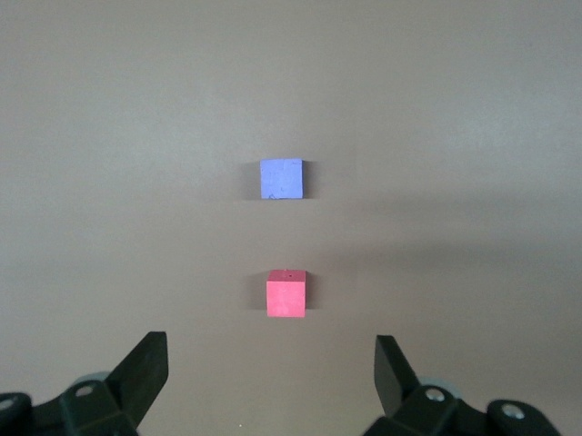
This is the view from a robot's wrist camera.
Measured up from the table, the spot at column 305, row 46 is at 0.0 cm.
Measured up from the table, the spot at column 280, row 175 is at 5.8 cm.
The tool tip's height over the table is 43.3 cm.
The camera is 58.5 cm above the table.
